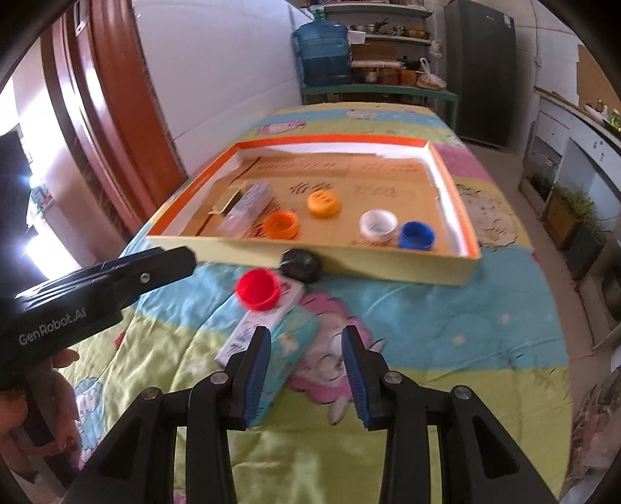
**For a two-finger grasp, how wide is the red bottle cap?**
0.033 meters

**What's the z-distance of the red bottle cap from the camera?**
0.160 meters

